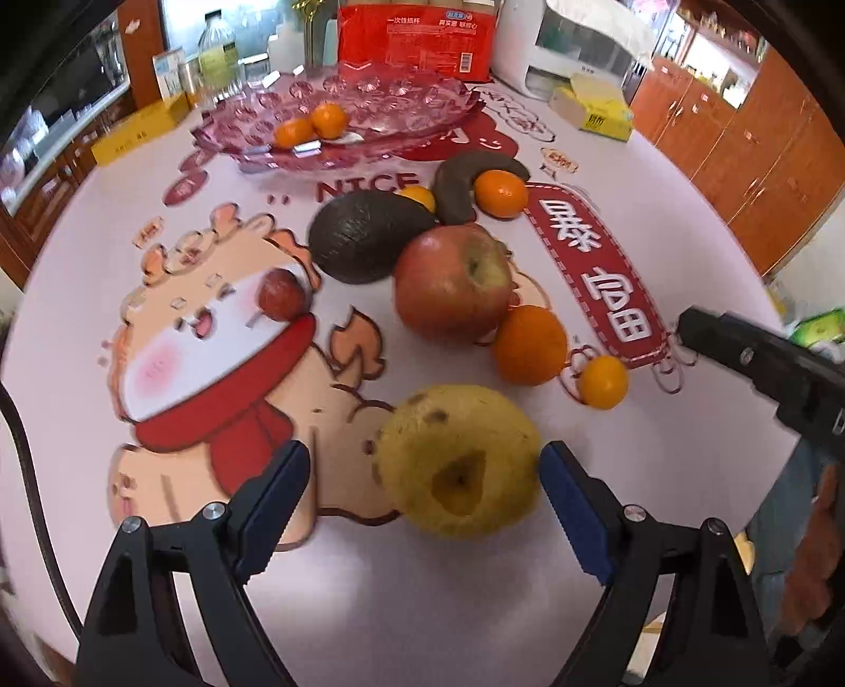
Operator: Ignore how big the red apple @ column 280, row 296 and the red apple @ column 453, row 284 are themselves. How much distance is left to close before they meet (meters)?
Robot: 0.05
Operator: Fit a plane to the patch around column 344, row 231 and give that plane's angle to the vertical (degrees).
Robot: 59
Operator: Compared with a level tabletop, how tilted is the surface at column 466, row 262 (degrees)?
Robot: 24
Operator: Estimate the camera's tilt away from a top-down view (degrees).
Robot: 28
